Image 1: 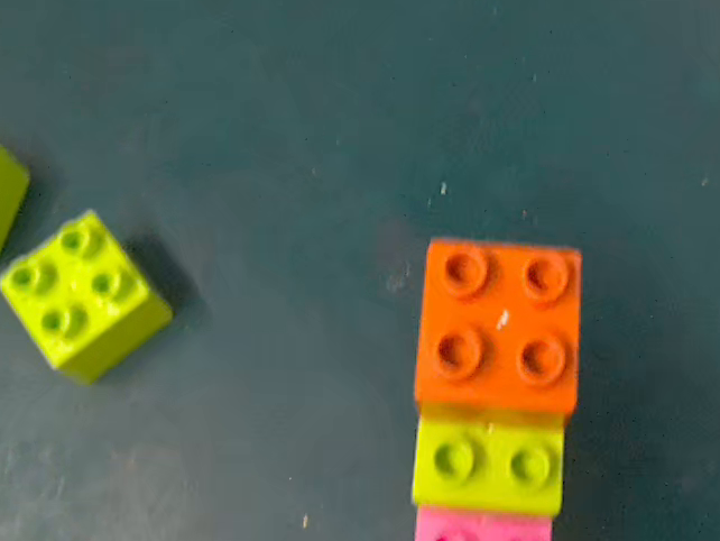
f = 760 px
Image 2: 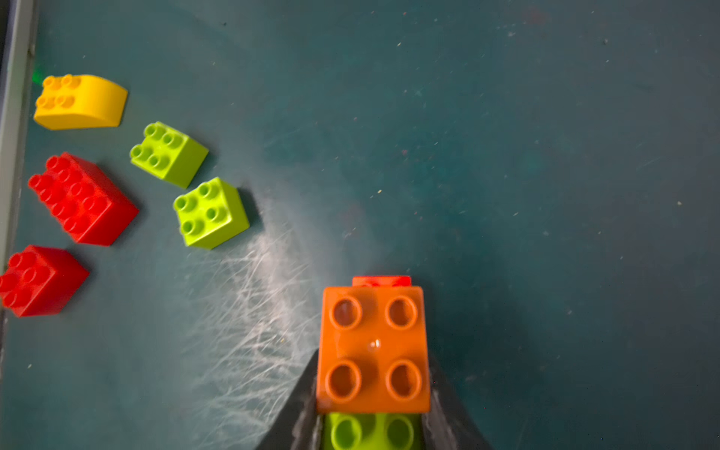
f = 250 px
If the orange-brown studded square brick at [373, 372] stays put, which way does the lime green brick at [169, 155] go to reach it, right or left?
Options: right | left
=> right
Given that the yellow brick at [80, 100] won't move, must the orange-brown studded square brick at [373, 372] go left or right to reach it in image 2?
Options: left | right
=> left
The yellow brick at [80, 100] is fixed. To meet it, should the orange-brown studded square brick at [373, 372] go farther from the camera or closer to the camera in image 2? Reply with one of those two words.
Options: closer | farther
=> farther
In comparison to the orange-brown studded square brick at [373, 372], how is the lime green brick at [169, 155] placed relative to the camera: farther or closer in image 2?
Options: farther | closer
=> farther
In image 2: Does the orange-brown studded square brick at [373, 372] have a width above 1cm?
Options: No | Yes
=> Yes
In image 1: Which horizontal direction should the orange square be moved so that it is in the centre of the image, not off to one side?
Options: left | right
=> left
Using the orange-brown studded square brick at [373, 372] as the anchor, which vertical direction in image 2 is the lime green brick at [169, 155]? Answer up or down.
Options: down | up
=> up
